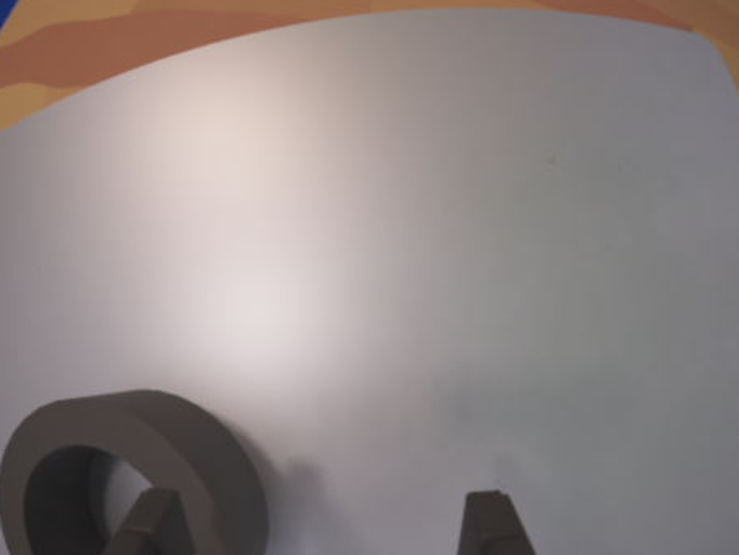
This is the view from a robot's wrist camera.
The roll of tape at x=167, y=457 lies ahead of the gripper tips, along the gripper axis, by 2.9 centimeters.
Relative to my fingers, the roll of tape is on my left.
Looking down the gripper's axis, the fingertips are behind the surface at x=36, y=186 by 11.8 centimeters.
Measured against the claw, the surface at x=726, y=28 lies right.
Along the gripper's pointing direction, the surface at x=726, y=28 lies ahead of the fingertips by 15.3 centimeters.
